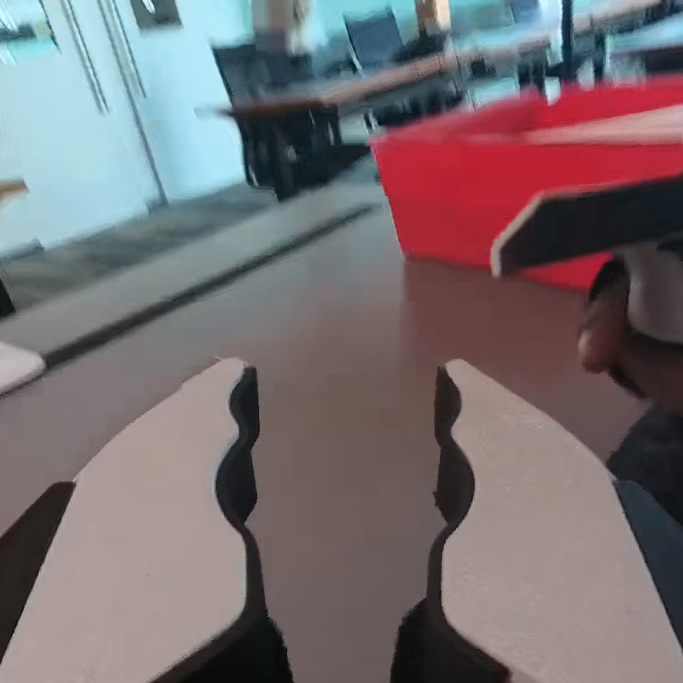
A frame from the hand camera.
What depth does the camera see point (75,46) at (feet)? Number only.
=> 15.6
Nearer to camera: point (348,90), or point (589,55)?
=> point (348,90)
Distance of point (75,46) relative to point (589,55) (feet)? Number only.
=> 12.0
In this picture, how far from the camera is point (592,29) (feet)? Number only.
=> 14.0
